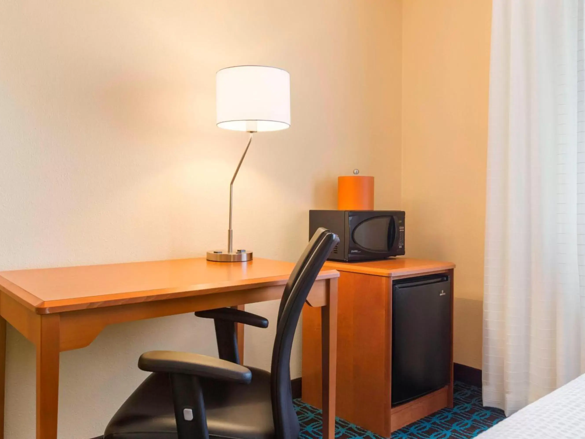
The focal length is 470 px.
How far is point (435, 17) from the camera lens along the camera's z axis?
285 centimetres

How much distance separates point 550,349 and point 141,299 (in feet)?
5.92

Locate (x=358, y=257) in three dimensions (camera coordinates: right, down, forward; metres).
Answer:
(0.32, 0.18, 2.30)

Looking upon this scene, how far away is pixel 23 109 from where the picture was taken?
1.69 metres

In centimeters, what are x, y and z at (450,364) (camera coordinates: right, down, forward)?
(78, 72, 236)

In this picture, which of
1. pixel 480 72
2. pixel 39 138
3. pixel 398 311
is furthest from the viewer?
pixel 480 72

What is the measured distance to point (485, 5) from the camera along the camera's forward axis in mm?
2604

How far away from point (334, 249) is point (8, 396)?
147cm

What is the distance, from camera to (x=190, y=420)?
42.0 inches

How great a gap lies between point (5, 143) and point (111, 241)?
0.52 m

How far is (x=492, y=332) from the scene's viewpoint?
7.59ft

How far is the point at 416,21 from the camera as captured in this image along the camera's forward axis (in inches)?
116

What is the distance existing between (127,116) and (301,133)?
935 mm

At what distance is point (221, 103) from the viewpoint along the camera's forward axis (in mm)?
1843

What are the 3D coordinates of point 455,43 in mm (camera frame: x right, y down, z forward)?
(935, -1010, 2745)

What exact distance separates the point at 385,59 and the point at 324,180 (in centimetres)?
92

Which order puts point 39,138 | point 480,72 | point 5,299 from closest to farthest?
1. point 5,299
2. point 39,138
3. point 480,72

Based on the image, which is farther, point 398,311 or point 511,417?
point 398,311

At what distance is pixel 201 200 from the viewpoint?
7.06ft

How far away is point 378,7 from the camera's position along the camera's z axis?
2.88m

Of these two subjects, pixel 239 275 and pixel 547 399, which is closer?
pixel 547 399

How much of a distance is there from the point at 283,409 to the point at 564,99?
1815 mm
